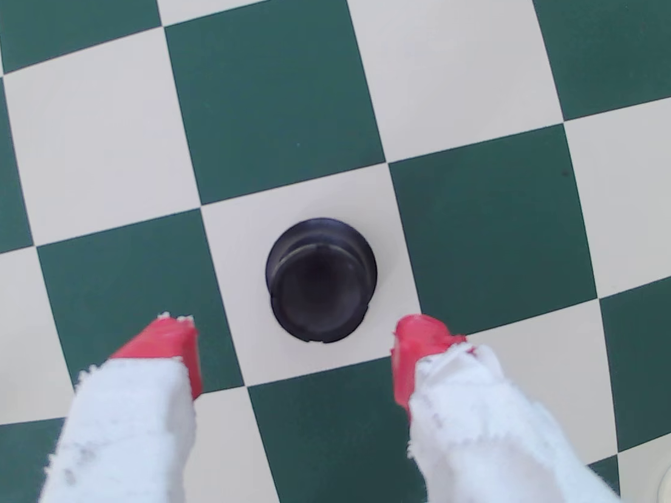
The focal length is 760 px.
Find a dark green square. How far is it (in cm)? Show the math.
Position in the image: (268, 64)
Opposite edges: (182, 114), (364, 72)
Size in the image = sqrt((364 - 182)**2 + (114 - 72)**2) = 187 px
Physical size ~ 3.7 cm
Depth = focal length * physical size / size in the image = 760 * 3.7 / 187 = 15.0 cm
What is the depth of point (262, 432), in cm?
14.6
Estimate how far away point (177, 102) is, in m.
0.15
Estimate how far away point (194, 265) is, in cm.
14.6
